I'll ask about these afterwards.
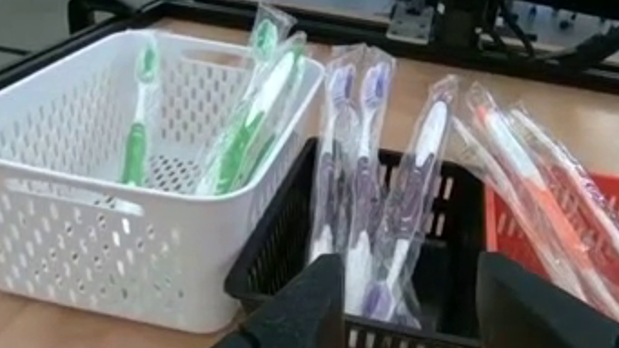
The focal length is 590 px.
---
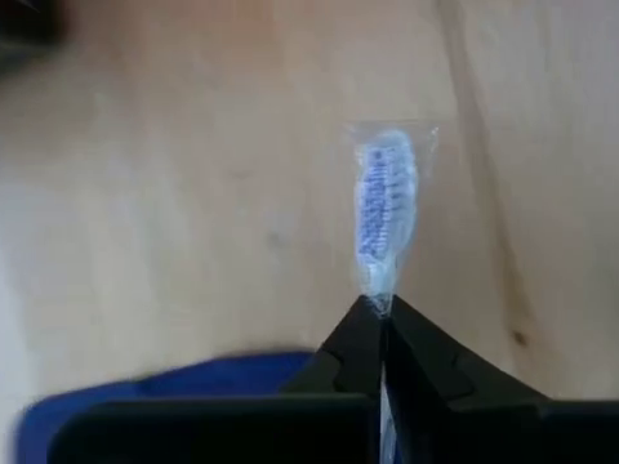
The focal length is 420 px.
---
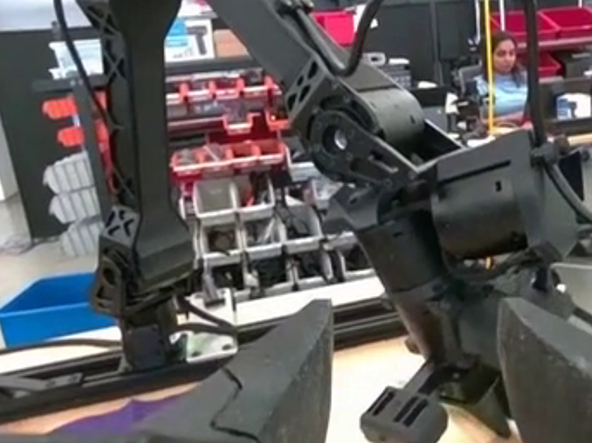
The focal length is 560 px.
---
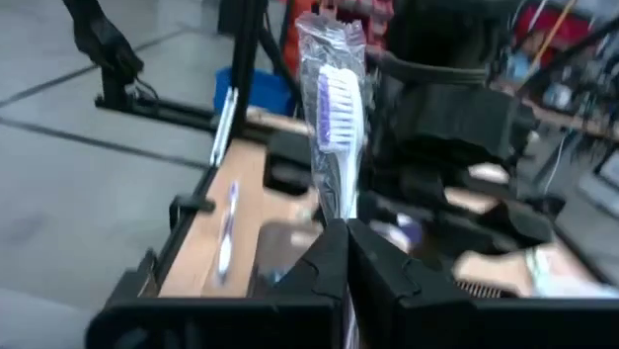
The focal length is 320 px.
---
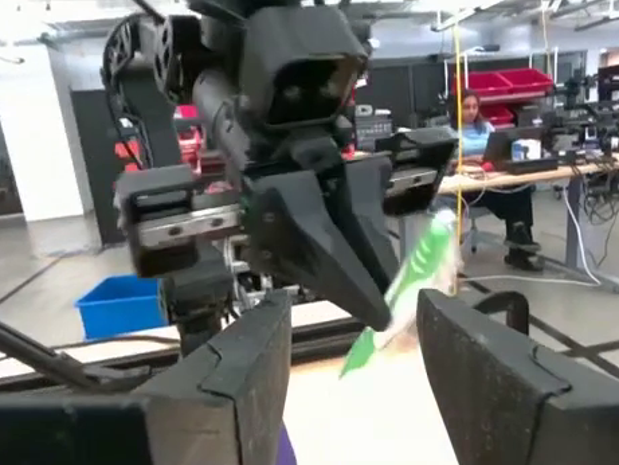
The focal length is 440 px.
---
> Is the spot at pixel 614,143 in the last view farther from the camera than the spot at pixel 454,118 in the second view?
Yes
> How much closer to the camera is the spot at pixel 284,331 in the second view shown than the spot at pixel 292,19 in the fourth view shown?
2295 millimetres
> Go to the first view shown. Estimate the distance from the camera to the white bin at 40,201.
252 millimetres
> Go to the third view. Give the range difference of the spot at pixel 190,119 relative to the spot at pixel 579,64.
-2373 millimetres
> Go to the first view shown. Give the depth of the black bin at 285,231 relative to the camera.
305 millimetres
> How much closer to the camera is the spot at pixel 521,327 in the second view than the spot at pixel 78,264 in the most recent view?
4000 millimetres
